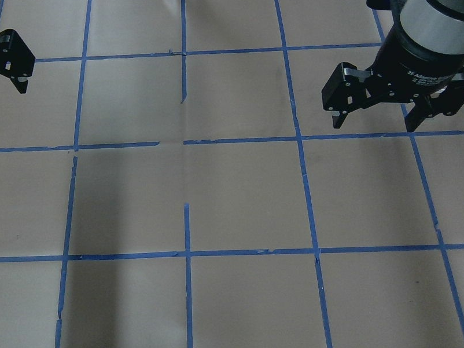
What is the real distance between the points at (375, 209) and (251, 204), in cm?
24.4
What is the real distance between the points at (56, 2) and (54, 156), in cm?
45.2
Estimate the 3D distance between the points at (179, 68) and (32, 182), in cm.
42.3
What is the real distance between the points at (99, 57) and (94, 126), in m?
0.191
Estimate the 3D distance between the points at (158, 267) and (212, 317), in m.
0.133
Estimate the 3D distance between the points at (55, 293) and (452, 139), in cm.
87.1
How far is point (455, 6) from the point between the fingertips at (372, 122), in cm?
22.6
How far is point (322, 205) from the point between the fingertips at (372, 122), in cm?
32.0
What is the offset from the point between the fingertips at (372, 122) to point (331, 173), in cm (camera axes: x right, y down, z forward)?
6.6, 8.5, 31.0
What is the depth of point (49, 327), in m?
0.744
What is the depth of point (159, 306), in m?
0.748
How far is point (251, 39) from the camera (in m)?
0.990
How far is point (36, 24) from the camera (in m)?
1.047
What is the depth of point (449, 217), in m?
0.792
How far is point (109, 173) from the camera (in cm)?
86.6
